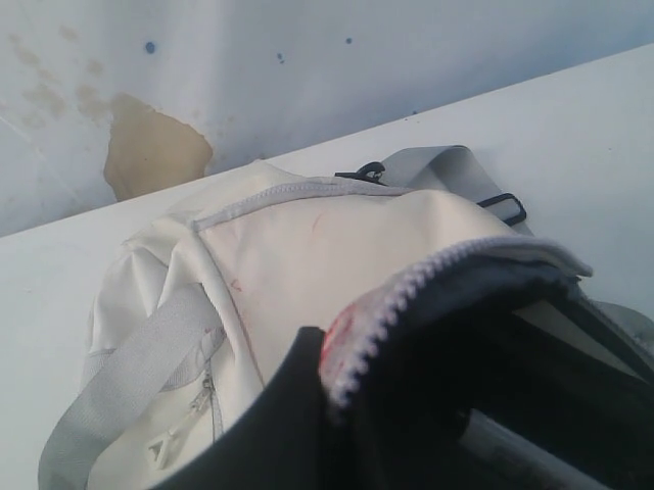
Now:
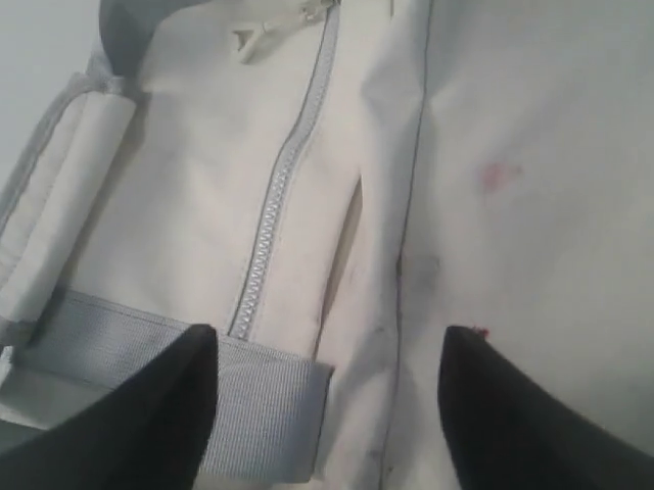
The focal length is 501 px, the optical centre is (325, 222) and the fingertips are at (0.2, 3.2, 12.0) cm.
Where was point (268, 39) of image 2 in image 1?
[176, 440]
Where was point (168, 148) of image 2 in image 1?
out of view
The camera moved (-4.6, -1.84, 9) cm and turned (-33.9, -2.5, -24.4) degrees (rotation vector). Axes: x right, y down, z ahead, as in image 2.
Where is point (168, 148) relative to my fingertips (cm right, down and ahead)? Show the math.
In image 1: out of view, so can't triangulate
Depth by eye ≈ 23.9 cm
Right of the camera = (x - centre x) · depth / focal length = (168 - 325) · 23.9 / 501 = -7.5 cm
Down from the camera = (y - centre y) · depth / focal length = (148 - 222) · 23.9 / 501 = -3.5 cm
From the fingertips = (right, down, depth) - fingertips = (-7.5, -3.5, 23.9) - (0.2, 3.2, 12.0) = (-7.7, -6.7, 11.9) cm
Between the fingers? no
